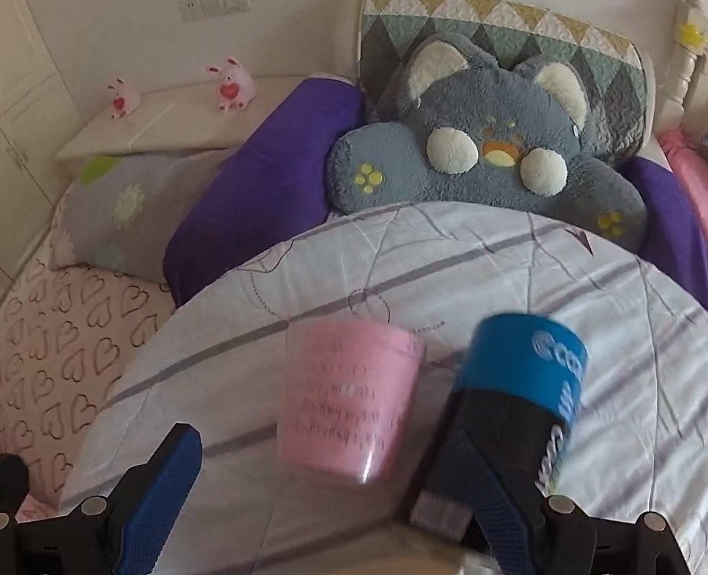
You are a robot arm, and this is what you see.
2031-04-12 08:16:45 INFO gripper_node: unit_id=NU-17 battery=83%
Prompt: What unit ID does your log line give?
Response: NU-17

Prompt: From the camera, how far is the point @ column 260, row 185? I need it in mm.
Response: Roughly 555 mm from the viewpoint.

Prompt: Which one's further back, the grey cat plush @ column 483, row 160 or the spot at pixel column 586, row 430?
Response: That would be the grey cat plush @ column 483, row 160.

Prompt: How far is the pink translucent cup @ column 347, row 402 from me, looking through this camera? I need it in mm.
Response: The pink translucent cup @ column 347, row 402 sits about 147 mm away.

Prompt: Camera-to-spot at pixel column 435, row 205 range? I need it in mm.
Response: Roughly 290 mm.

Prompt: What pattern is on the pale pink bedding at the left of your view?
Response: It is covered with dark heart outlines.

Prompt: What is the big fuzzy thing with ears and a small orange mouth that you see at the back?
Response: It is a plush cushion shaped like an animal, probably a cat.

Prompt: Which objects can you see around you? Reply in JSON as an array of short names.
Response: ["pink cup", "blue and black cylindrical container", "grey plush cushion", "purple cushions", "grey floral pillow", "two pink figurines", "white patterned cloth", "wall socket"]

